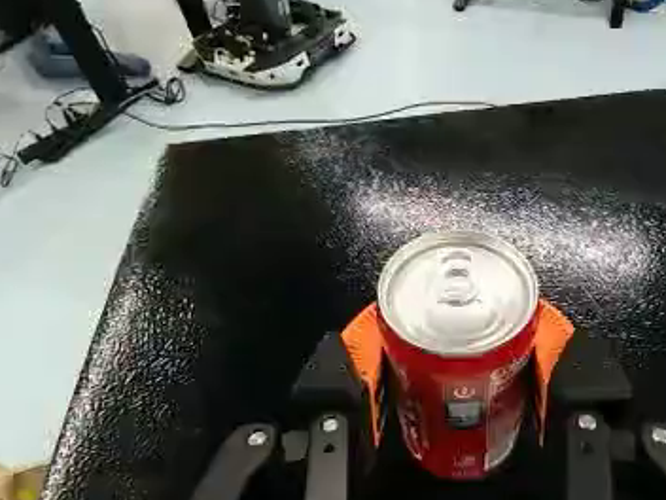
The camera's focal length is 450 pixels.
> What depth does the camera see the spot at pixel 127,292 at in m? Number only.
0.33
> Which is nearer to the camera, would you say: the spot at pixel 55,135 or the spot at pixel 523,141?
spot at pixel 523,141
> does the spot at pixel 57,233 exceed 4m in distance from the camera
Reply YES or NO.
NO
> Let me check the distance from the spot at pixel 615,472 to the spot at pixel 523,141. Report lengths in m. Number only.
0.31
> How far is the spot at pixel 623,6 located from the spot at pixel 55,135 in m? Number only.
2.63
